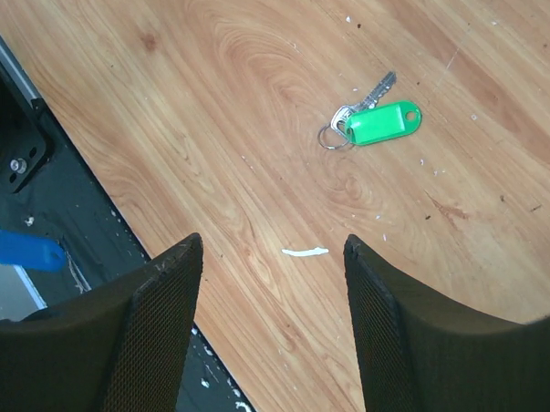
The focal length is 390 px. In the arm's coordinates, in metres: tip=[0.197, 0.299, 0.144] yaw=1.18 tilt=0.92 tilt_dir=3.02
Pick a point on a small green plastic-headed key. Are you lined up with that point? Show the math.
Small green plastic-headed key: at (387, 122)
Going straight down, the gripper lands at: (340, 222)
Error right in the picture ≈ 0.032 m
Error up in the picture ≈ 0.065 m
Picture right, in the arm's axes = (cos(yaw), sin(yaw)) = (cos(1.18), sin(1.18)) = (0.381, 0.925)
Picture up, in the arm's axes = (-sin(yaw), cos(yaw)) = (-0.925, 0.381)
Move = error right * picture right + error up * picture up = 0.032 * (0.381, 0.925) + 0.065 * (-0.925, 0.381) = (-0.048, 0.054) m
Goal = tip + move = (0.197, 0.299) + (-0.048, 0.054) = (0.149, 0.353) m
Length of the move = sqrt((-0.048)^2 + 0.054^2) = 0.072 m
Lined up (within 0.02 m)? 0.072 >= 0.02, so no
